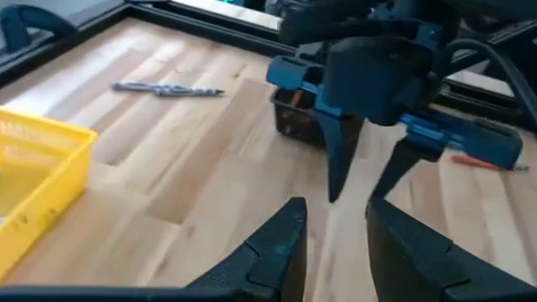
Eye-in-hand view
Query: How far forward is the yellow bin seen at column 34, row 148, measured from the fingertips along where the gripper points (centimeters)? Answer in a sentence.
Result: Along where the gripper points, the separation between its tips and the yellow bin seen at column 34, row 148 is 22.3 cm.
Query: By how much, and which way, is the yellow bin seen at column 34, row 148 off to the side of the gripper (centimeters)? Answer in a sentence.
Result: The left/right gap between the gripper fingers and the yellow bin seen at column 34, row 148 measures 26.4 cm left.
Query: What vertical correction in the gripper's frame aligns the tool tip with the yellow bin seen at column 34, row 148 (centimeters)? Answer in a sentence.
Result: In the gripper's own frame, the vertical correction needed to align with the yellow bin seen at column 34, row 148 is 5.7 cm down.
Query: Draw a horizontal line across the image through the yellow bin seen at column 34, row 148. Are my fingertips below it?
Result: Yes.
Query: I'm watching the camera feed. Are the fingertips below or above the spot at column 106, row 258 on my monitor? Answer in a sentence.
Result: The fingertips appear above the spot at column 106, row 258 in the image.
